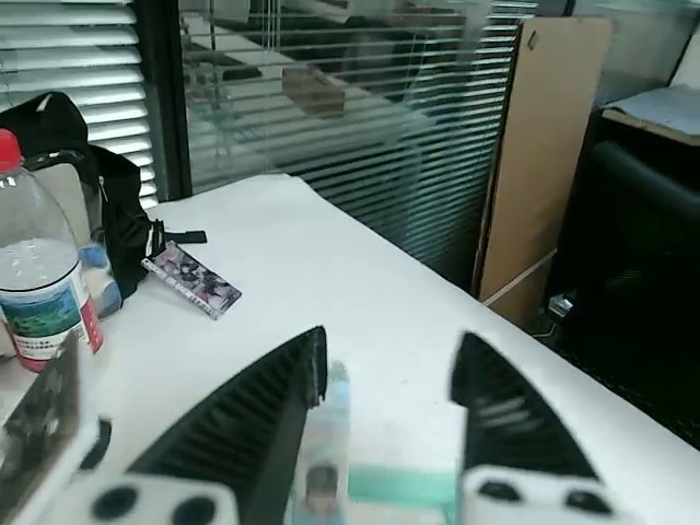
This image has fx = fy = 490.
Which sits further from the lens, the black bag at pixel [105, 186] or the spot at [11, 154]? The black bag at pixel [105, 186]
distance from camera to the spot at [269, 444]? About 9.1 cm
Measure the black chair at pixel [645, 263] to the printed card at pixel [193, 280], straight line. About 48.3 cm
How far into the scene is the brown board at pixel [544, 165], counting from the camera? About 114.4 cm
